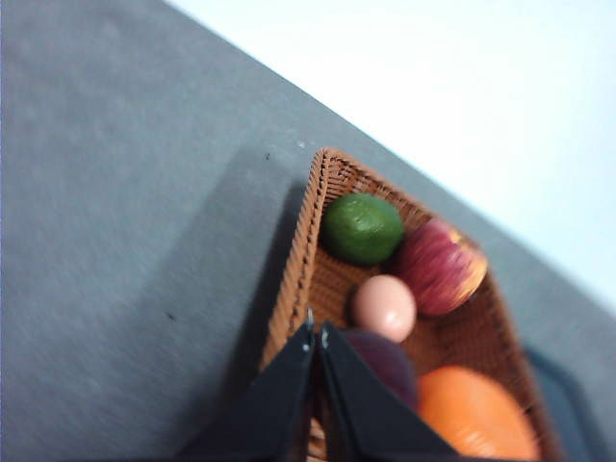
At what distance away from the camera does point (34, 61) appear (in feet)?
1.137

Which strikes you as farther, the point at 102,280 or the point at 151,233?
the point at 151,233

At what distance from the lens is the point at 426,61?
2.169 ft

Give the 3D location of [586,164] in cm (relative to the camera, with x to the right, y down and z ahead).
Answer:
(43.4, -10.8, 71.8)

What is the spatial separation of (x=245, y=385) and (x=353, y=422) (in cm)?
18.0

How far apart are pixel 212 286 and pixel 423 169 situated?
0.548m

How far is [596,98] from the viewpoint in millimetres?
665

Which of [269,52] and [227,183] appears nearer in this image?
[227,183]

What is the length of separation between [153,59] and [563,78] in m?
0.573

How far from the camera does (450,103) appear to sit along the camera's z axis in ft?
2.260

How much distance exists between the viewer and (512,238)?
0.785m

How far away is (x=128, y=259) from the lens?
0.260m

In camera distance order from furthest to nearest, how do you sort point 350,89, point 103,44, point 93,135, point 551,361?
point 350,89 → point 551,361 → point 103,44 → point 93,135

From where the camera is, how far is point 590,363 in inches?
22.31

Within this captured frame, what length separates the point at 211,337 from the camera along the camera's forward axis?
25.3 centimetres

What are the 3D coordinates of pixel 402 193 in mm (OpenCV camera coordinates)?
(79, -35, 420)

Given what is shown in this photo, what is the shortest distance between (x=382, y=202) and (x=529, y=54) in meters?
0.443

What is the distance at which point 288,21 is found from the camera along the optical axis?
65.0 centimetres

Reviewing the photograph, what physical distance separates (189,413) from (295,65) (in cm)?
58.3

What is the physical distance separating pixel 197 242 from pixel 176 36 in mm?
374

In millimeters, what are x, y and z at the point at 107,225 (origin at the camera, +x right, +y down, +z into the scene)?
(-130, -3, 269)

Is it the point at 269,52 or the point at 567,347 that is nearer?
the point at 567,347

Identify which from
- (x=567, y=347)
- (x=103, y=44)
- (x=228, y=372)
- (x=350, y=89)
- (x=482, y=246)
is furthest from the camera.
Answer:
(x=350, y=89)
